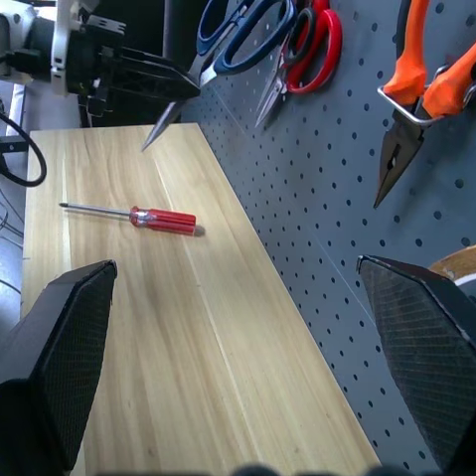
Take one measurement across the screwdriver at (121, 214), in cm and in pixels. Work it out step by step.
True size ~ 18.2 cm
Edges: (59, 205), (195, 225)
Size in pixels = sqrt((195 - 59)**2 + (225 - 205)**2) = 137 px
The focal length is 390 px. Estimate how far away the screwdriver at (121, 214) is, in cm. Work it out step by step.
Depth = focal length * true size / size in pixels = 390 * 18.2 / 137 = 51.8 cm
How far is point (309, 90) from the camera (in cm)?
35.2
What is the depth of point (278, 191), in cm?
44.9
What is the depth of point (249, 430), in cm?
33.9
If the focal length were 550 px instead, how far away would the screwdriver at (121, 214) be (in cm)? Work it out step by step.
Depth = focal length * true size / size in pixels = 550 * 18.2 / 137 = 73.1 cm
